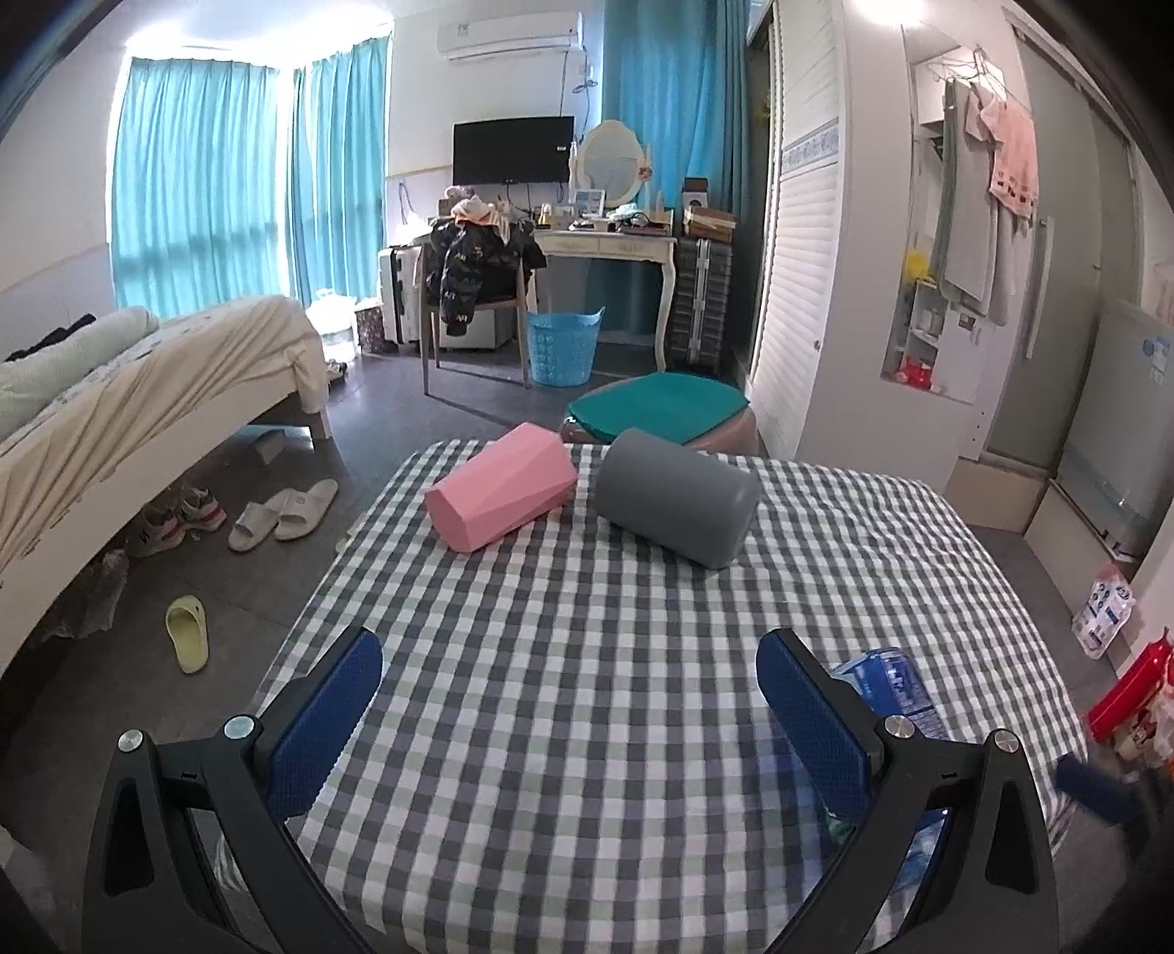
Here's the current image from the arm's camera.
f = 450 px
The pink block at x=523, y=475 wider than 3 inches? No.
Does the grey roll span less than 2 inches in width? No.
Relative to the grey roll at x=695, y=505, where is the pink block at x=523, y=475 along the camera's left/right, up/down and forward/back axes? (in inches) 4.4 inches to the left, then 0.8 inches up, then 1.1 inches forward.
